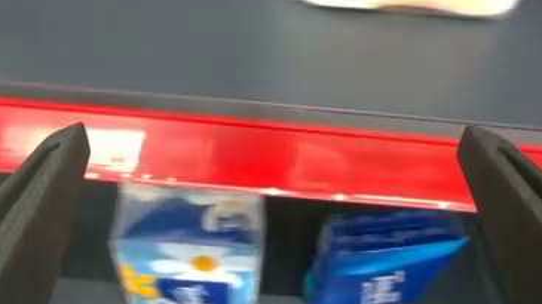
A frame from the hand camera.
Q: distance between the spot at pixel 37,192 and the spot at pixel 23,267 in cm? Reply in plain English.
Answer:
It comes to 1.5 cm.
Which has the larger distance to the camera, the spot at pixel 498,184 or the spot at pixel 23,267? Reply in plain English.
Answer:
The farther one is the spot at pixel 498,184.
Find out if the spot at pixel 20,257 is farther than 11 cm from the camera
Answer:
no
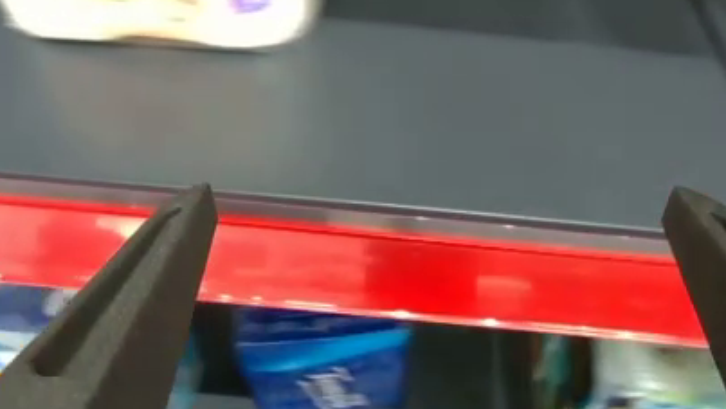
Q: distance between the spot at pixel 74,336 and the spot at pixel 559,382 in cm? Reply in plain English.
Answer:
It comes to 46.8 cm.
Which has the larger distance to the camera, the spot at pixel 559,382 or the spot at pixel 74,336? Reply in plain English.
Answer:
The farther one is the spot at pixel 559,382.
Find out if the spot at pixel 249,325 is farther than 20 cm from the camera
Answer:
yes
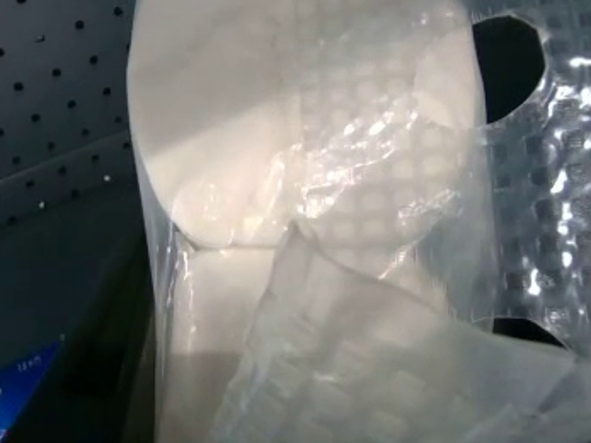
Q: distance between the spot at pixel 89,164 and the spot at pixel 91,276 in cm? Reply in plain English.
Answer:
It comes to 8.2 cm.
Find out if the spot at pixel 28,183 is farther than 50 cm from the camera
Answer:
no
